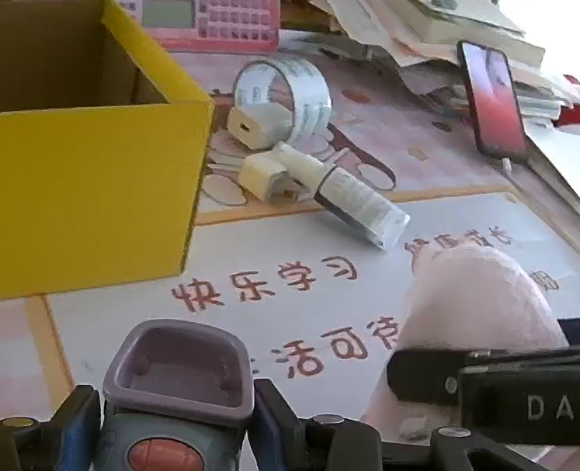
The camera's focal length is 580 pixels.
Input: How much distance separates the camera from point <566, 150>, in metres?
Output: Looks like 0.738 m.
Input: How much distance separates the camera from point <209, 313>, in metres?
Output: Looks like 0.339 m.
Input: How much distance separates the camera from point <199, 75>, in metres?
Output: Looks like 0.638 m.
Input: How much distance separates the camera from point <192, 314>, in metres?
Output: Looks like 0.333 m.
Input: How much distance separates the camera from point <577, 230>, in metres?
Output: Looks like 0.586 m.
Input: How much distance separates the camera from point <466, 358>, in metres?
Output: Looks like 0.181 m.
